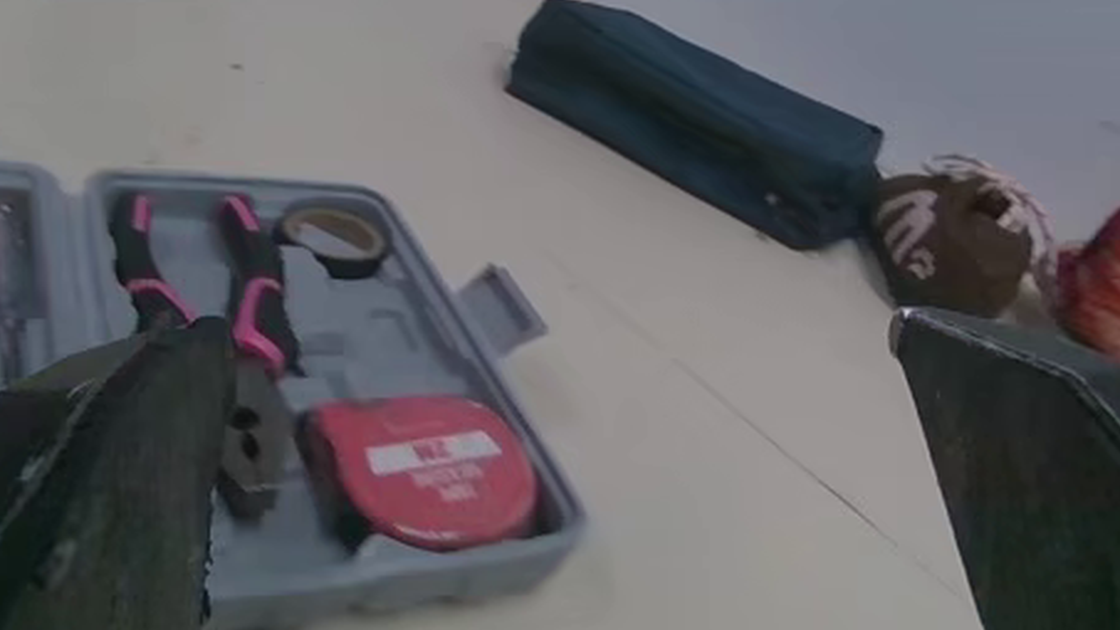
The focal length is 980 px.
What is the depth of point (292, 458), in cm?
27.1
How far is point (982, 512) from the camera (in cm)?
8.5
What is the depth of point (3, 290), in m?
0.292
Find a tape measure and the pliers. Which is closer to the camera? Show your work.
Tape measure: at (428, 473), depth ≈ 26.6 cm
Pliers: at (258, 307), depth ≈ 31.2 cm
Depths: 26.6 < 31.2
Closer to the camera: tape measure
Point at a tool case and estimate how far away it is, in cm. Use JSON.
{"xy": [384, 337], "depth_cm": 33.6}
